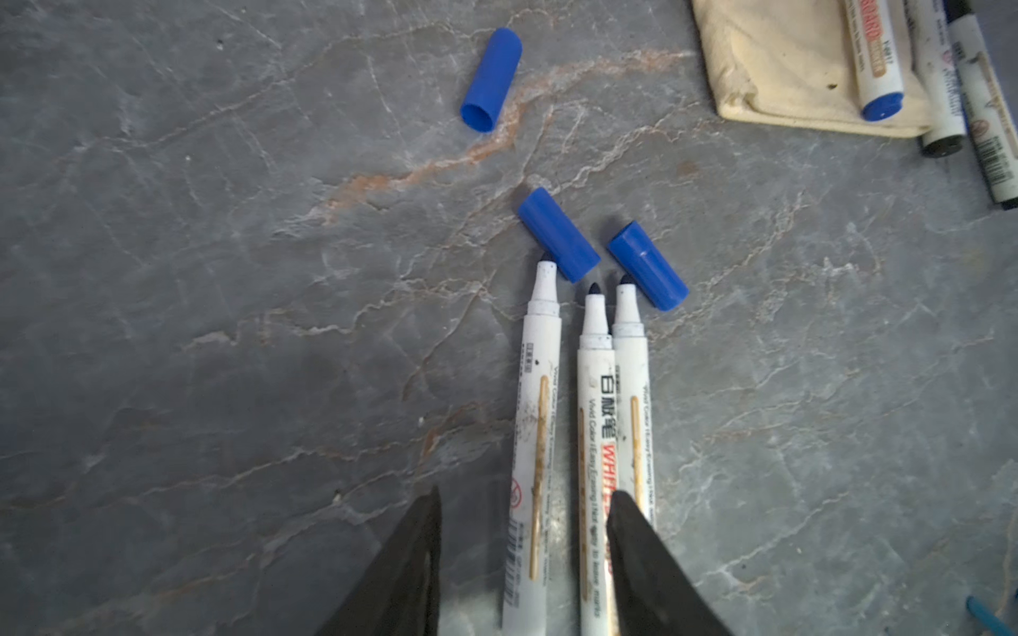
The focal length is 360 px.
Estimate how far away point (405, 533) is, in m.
0.080
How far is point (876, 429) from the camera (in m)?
0.165
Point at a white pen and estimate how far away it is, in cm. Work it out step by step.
Location: (525, 601)
Endpoints: (513, 444), (552, 446)
Size in the image = √((552 - 513)² + (446 - 444)²) = 39 px
Actual size ≈ 1.3 cm
Distance = focal length × actual size / size in the image = 360 × 1.3 / 39 = 12.0 cm
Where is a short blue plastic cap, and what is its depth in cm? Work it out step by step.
Location: (542, 215)
Endpoints: (527, 198), (587, 272)
Size in the image = √((587 - 527)² + (272 - 198)²) = 95 px
Actual size ≈ 3.4 cm
Distance = focal length × actual size / size in the image = 360 × 3.4 / 95 = 12.9 cm
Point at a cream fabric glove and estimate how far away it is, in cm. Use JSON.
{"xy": [775, 45], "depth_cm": 17.1}
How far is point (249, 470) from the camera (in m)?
0.111
